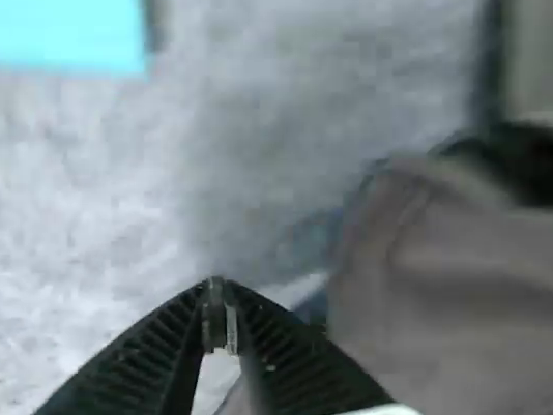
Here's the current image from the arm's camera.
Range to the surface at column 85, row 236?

10.9 cm

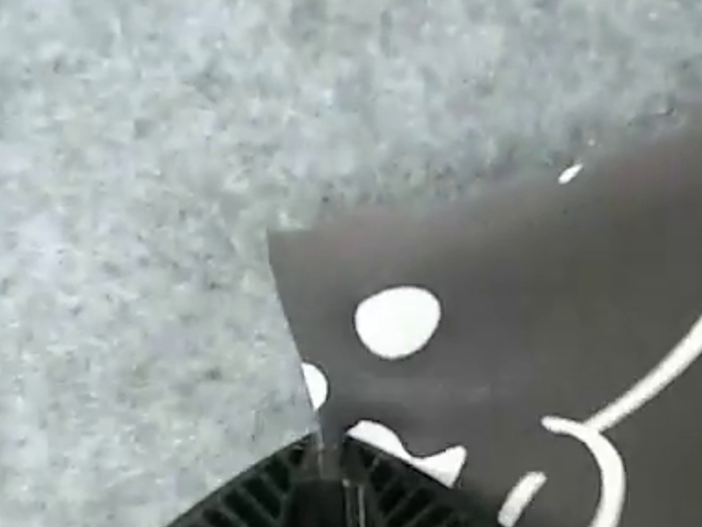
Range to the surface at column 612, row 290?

11.4 cm

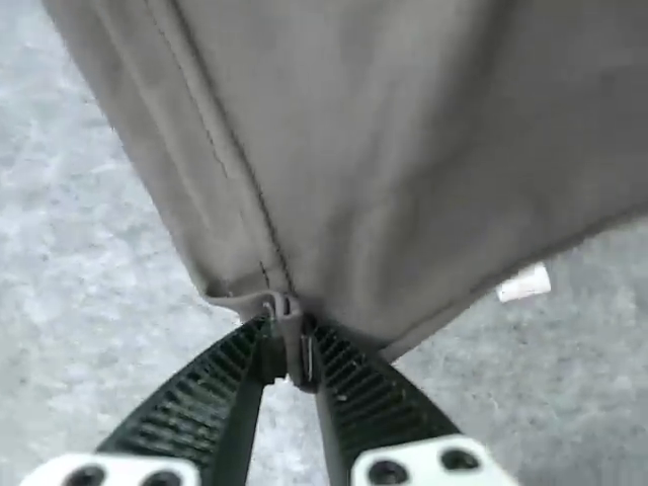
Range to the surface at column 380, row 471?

7.2 cm

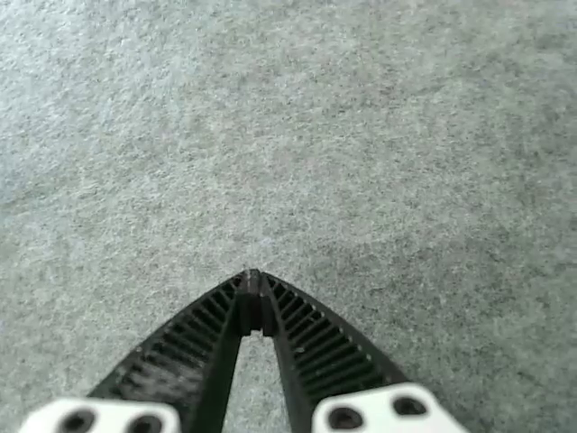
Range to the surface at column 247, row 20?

21.7 cm

